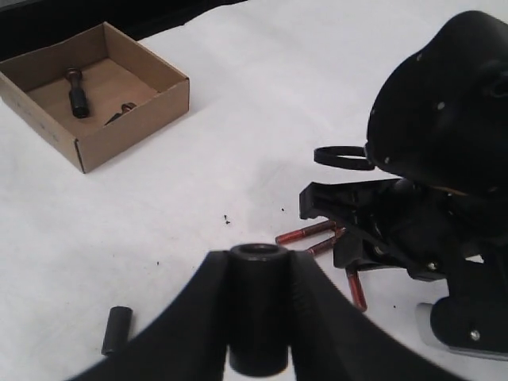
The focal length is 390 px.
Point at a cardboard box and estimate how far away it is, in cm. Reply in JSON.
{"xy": [122, 73], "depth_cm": 50.8}
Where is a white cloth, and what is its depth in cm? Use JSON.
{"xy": [288, 75], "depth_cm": 56.2}
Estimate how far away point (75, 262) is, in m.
0.342
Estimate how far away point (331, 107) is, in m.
0.530
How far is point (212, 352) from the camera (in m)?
0.082
